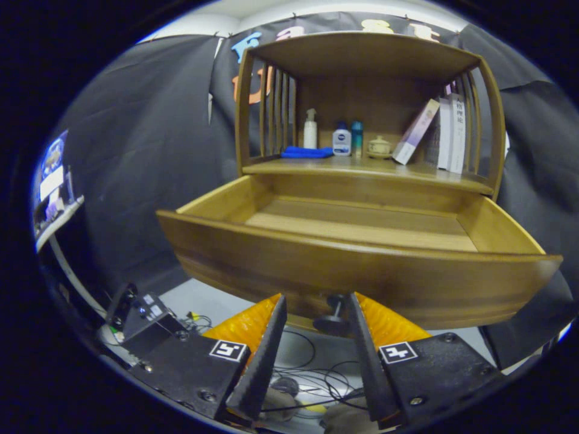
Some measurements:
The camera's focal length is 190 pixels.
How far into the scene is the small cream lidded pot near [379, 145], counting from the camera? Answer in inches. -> 19.7
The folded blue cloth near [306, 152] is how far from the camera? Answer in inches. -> 21.6
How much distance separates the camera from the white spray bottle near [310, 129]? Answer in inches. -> 23.4
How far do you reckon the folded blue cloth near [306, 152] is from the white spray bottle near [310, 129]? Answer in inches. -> 5.2
